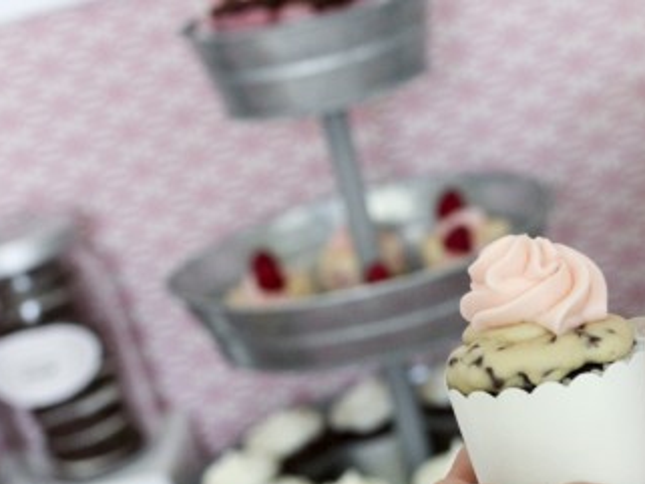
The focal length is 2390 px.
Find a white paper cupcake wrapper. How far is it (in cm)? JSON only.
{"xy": [565, 430], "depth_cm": 92.3}
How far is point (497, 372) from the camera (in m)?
0.912
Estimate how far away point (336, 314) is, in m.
1.353
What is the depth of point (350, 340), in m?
1.363
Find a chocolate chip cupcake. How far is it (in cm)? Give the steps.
Position in the image: (551, 374)
Opposite edges: (503, 237), (589, 480)
Size in the image = √((589 - 503)² + (480 - 237)²) = 258 px
Actual size ≈ 10.0 cm
Distance = focal length · actual size / size in the image = 2390 · 10.0 / 258 = 92.6 cm
